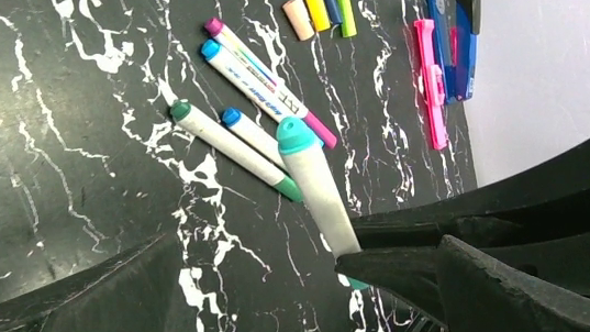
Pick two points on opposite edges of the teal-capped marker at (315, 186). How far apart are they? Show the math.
True size ≈ 1.2 cm
Opposite edges: (302, 192), (333, 180)
Size in pixels = √((333 − 302)² + (192 − 180)²) = 33 px
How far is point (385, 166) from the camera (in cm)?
44.5
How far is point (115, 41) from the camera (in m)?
0.23
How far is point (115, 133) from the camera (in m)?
0.22
